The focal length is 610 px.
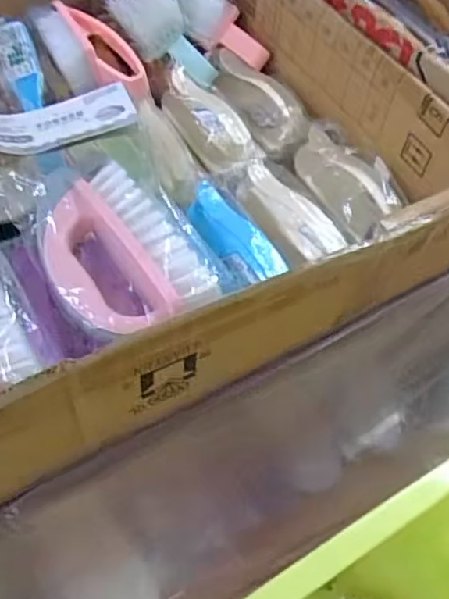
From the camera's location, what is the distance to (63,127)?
1.587 ft

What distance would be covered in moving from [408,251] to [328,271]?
0.246 feet

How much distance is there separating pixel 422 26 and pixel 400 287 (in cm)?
46.7

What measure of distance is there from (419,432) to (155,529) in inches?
19.10

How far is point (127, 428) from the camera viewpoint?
430mm

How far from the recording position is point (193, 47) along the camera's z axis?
634mm

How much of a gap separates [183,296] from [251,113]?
305mm

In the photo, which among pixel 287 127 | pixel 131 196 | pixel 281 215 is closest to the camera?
pixel 131 196

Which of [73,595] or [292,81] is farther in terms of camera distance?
[73,595]

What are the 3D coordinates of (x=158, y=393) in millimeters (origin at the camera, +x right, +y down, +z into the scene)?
(-45, 65, 420)

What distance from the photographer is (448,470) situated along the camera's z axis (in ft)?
1.45

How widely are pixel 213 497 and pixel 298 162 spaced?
52.7cm

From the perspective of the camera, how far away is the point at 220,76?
0.63 m

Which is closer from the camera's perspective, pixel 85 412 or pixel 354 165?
pixel 85 412

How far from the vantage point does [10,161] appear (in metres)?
0.46

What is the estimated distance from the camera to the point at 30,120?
0.48 meters

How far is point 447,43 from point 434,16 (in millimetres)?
61

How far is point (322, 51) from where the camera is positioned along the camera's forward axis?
57.1 cm

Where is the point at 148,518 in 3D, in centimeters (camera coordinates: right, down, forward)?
(-10.6, 30.6, 84.4)

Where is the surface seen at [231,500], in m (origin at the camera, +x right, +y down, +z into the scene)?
(0.010, 0.302, 0.905)

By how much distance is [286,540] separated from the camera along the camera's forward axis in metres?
0.97

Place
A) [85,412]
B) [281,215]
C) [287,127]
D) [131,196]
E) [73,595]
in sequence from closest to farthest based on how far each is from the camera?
[85,412]
[131,196]
[281,215]
[287,127]
[73,595]
